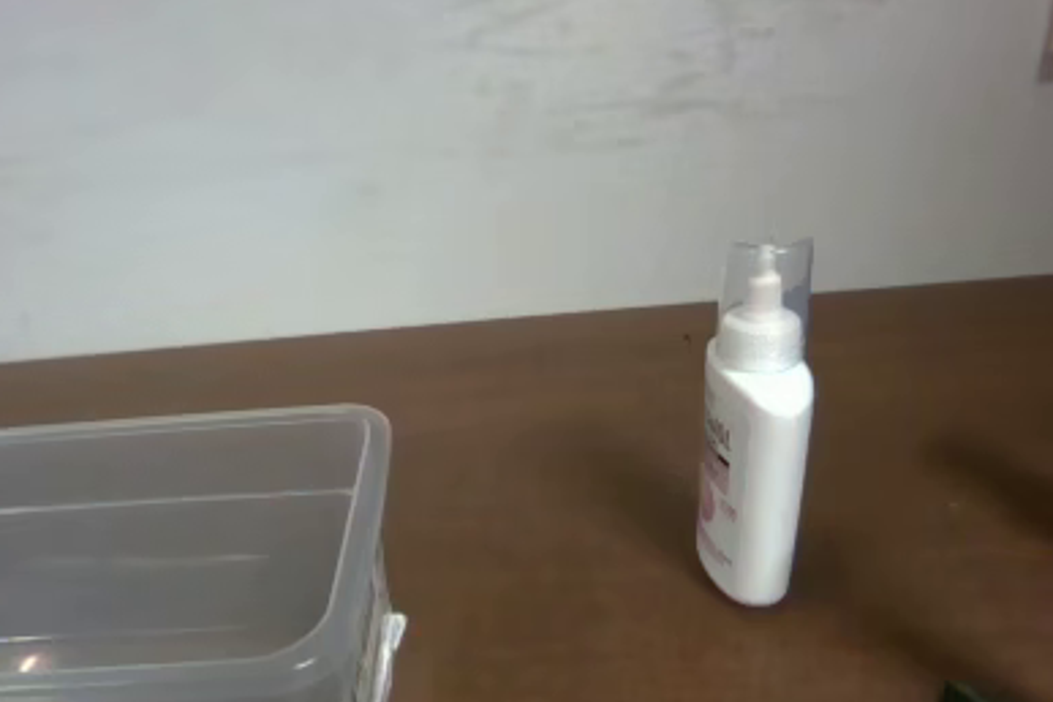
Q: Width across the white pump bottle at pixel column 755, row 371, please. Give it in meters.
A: Approximately 0.035 meters
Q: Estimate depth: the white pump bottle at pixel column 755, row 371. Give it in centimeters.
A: Approximately 30.4 centimeters
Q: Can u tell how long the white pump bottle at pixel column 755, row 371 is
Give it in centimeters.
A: Approximately 13.6 centimeters
